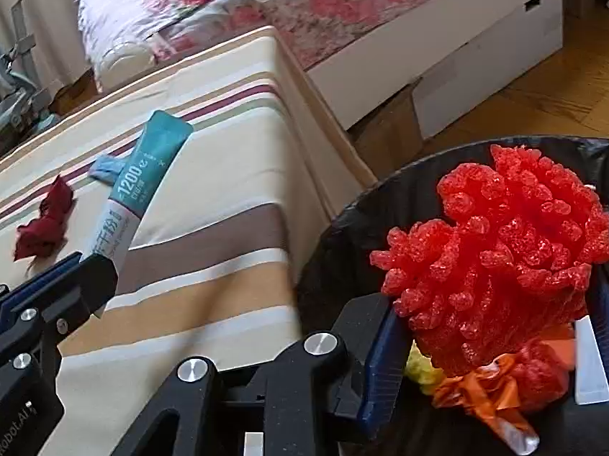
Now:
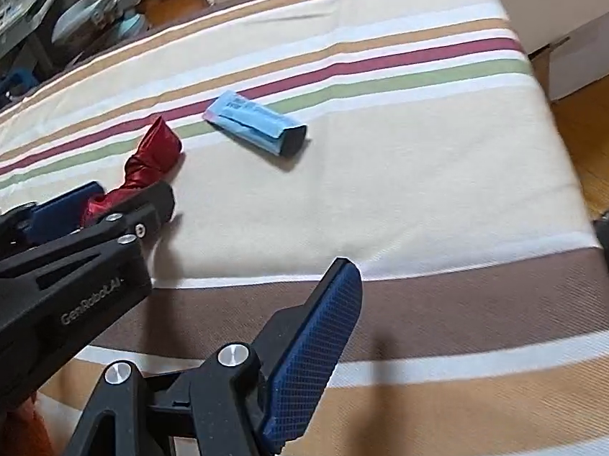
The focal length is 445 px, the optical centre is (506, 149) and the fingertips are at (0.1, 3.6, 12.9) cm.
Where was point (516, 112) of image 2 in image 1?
[253, 131]
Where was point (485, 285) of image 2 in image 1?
[206, 235]
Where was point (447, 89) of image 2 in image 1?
[218, 126]
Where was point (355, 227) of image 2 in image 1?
[155, 218]
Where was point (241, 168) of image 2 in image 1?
[105, 200]
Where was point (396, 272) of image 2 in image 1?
[164, 239]
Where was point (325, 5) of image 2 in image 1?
[163, 84]
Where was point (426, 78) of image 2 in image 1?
[212, 120]
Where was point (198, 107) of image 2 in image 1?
[85, 168]
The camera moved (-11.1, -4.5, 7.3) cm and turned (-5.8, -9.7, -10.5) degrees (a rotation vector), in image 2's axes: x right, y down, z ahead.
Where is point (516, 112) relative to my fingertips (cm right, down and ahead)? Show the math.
In image 1: (253, 131)
Lens distortion: too large to triangulate
Estimated depth: about 18.6 cm
Right of the camera = (x - centre x) * depth / focal length = (516 - 506) * 18.6 / 445 = 0.4 cm
Down from the camera = (y - centre y) * depth / focal length = (112 - 149) * 18.6 / 445 = -1.5 cm
From the fingertips = (right, down, depth) - fingertips = (0.4, -1.5, 18.6) - (0.1, 3.6, 12.9) = (0.3, -5.1, 5.7) cm
Is that point where the fingertips would close? no
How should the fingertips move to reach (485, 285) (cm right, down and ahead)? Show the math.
In image 1: (206, 235)
Lens distortion: too large to triangulate
Estimated depth: about 13.4 cm
Right of the camera = (x - centre x) * depth / focal length = (485 - 506) * 13.4 / 445 = -0.6 cm
Down from the camera = (y - centre y) * depth / focal length = (285 - 149) * 13.4 / 445 = 4.1 cm
From the fingertips = (right, down, depth) - fingertips = (-0.6, 4.1, 13.4) - (0.1, 3.6, 12.9) = (-0.7, 0.5, 0.5) cm
Is that point where the fingertips would close? yes
